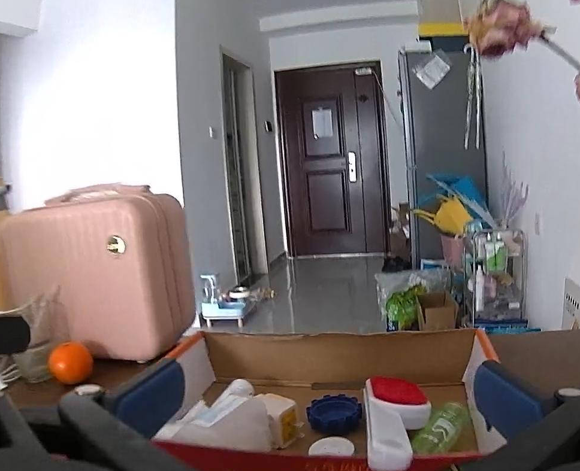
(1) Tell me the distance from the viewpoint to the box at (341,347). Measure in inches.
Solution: 19.2 inches, roughly.
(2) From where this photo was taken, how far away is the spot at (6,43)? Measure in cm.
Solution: That's 309.7 centimeters.
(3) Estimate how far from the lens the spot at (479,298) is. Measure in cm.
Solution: 193.9 centimeters or so.
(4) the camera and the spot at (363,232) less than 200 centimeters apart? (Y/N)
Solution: N
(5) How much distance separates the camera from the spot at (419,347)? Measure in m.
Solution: Estimated at 0.464 meters.
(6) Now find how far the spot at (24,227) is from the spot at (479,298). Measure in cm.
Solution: It's about 188.7 centimeters.
